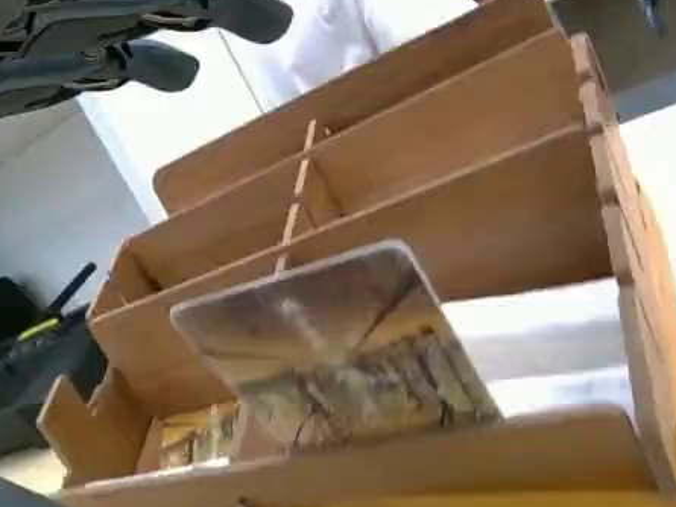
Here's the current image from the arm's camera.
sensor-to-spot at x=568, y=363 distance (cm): 15.4
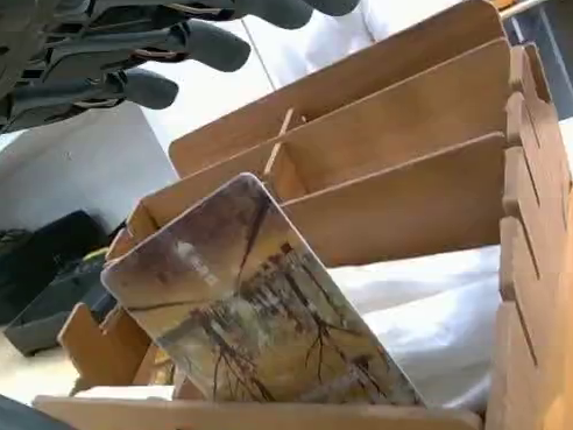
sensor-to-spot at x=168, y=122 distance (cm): 45.2
